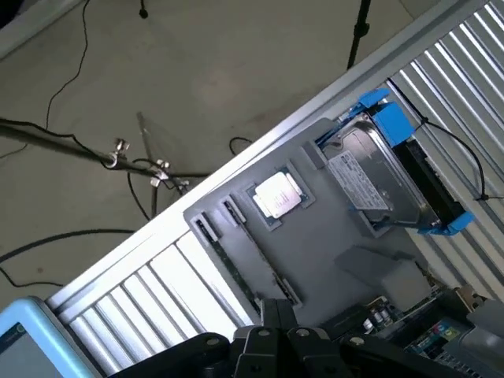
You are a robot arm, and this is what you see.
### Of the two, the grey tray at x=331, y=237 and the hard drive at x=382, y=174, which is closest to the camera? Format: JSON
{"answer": "hard drive"}

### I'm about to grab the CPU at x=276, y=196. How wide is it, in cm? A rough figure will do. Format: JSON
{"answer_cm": 5}

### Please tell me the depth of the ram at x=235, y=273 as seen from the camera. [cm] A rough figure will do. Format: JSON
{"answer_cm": 34}

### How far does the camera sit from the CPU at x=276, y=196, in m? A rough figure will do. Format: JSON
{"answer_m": 0.35}

